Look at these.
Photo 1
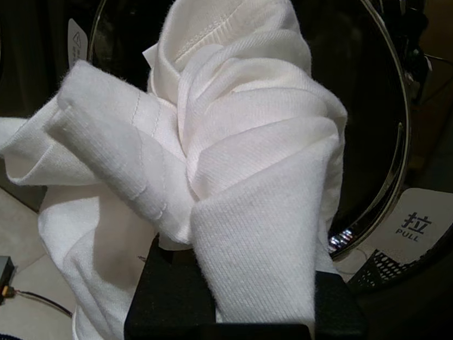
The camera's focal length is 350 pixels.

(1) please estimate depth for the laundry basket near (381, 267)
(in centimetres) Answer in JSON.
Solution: {"answer_cm": 41.4}
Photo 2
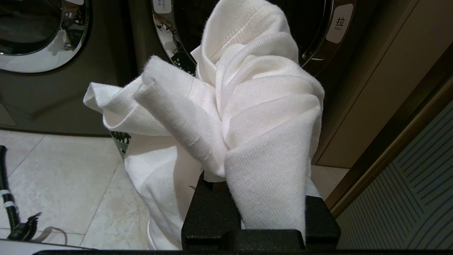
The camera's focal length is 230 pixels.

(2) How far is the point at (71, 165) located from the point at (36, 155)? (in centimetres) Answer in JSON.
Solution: {"answer_cm": 14.6}
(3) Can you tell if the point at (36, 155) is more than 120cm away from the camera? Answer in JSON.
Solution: {"answer": false}
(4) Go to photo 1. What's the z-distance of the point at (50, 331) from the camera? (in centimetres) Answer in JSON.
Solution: {"answer_cm": 73.1}
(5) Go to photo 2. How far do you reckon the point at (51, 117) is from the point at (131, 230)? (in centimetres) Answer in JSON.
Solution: {"answer_cm": 53.7}
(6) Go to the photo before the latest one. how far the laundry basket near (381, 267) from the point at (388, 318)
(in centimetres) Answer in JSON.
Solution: {"answer_cm": 9.1}
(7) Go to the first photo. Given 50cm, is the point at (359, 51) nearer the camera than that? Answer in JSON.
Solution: {"answer": true}
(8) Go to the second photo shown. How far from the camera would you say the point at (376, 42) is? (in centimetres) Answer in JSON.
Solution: {"answer_cm": 65.9}
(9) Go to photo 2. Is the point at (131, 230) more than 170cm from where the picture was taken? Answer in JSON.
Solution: {"answer": false}
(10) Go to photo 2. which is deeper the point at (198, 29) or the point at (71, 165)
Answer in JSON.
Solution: {"answer": "point at (71, 165)"}
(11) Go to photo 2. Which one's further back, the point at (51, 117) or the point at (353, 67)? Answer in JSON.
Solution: {"answer": "point at (51, 117)"}
